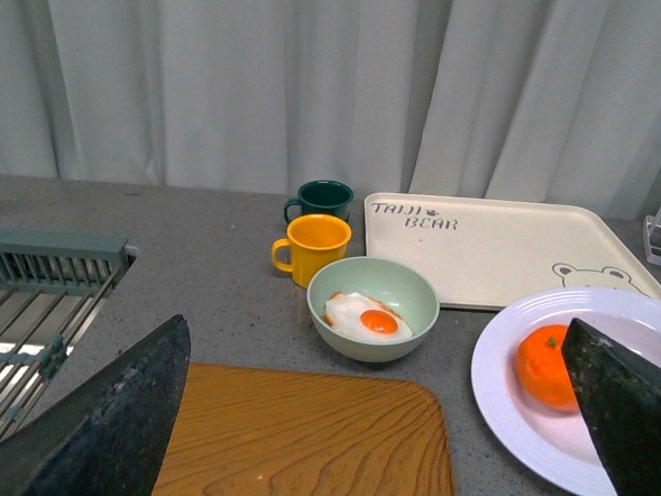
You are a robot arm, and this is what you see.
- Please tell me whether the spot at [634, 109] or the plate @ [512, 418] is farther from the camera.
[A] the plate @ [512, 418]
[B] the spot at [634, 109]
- [B] the spot at [634, 109]
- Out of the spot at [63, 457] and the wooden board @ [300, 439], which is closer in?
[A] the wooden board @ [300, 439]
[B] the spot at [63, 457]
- [B] the spot at [63, 457]
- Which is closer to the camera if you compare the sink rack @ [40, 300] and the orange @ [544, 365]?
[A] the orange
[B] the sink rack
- [A] the orange
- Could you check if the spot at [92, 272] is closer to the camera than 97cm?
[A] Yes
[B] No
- [A] Yes
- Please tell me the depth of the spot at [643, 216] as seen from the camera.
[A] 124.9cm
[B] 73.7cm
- [B] 73.7cm
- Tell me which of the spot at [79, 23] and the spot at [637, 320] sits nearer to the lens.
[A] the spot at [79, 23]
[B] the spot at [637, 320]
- [B] the spot at [637, 320]
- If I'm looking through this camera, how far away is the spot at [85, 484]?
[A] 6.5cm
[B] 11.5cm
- [A] 6.5cm
